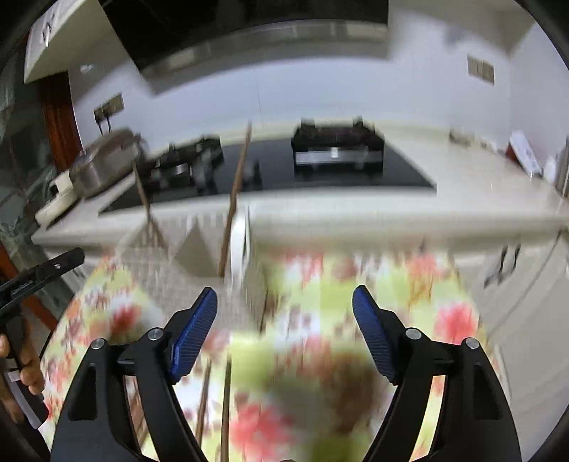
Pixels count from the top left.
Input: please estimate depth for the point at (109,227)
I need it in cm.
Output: 36.4
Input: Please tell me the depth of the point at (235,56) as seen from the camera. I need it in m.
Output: 0.598
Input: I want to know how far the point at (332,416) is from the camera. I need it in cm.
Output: 16.7
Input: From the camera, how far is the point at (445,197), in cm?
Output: 29.8
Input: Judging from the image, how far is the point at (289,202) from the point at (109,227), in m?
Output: 0.393
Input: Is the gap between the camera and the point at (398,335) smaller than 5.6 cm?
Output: No.
